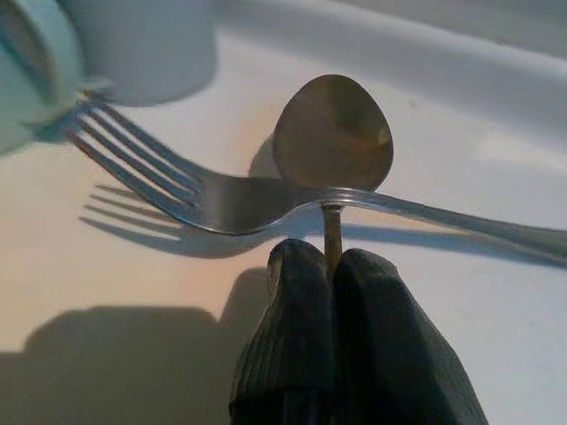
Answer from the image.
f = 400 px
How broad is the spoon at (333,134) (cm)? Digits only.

4.2

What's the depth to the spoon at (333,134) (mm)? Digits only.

142

